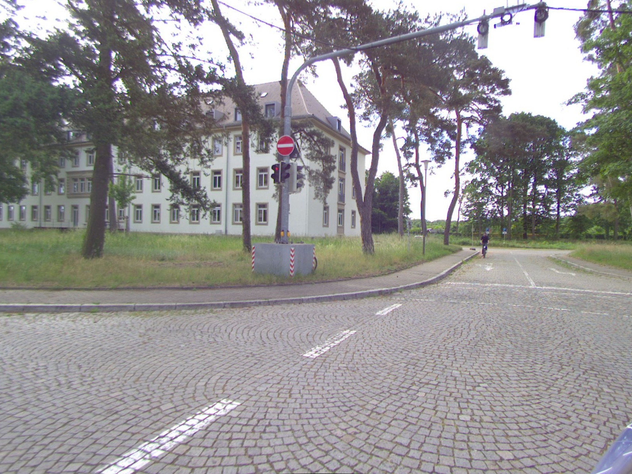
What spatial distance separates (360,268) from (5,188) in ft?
157

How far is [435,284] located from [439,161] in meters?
32.0

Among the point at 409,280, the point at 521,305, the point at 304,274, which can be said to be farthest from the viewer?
the point at 409,280

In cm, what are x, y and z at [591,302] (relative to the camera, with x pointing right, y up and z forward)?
(629, -145, 884)

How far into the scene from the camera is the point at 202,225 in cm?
4309

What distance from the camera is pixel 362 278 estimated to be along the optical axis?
12.6m

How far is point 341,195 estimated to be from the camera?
1779 inches

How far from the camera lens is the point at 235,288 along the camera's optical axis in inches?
391

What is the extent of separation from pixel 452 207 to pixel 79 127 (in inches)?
1326

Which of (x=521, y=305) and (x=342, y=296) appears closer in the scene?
(x=521, y=305)

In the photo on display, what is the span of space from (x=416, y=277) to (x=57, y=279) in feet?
34.5

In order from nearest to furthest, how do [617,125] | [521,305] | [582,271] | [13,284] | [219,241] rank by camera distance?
[521,305], [13,284], [617,125], [582,271], [219,241]

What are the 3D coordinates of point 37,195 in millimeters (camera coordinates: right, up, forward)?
(-39096, 5627, 55962)

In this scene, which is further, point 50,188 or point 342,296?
point 50,188

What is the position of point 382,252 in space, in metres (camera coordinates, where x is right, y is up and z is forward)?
(2.97, -0.66, 17.50)

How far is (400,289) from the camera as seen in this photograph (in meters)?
11.1

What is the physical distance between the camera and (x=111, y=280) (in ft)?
32.7

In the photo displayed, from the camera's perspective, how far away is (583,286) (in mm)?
12110

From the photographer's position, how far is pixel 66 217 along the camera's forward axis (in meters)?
53.3

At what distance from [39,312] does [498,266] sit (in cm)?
1886

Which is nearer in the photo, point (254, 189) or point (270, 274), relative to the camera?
point (270, 274)

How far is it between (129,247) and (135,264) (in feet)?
11.3

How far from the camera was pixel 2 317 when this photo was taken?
6.73 meters
